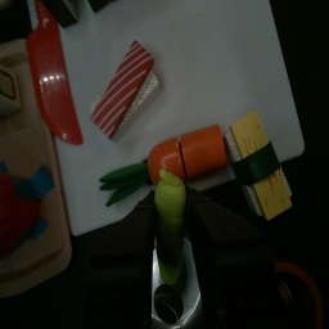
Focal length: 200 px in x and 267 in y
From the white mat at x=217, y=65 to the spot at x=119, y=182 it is 15.2 cm.
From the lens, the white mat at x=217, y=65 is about 23.3 cm away.
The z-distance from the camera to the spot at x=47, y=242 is 24.5 cm.
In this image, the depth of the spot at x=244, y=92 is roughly 23.0 cm.
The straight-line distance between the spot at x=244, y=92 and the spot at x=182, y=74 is 7.4 cm.
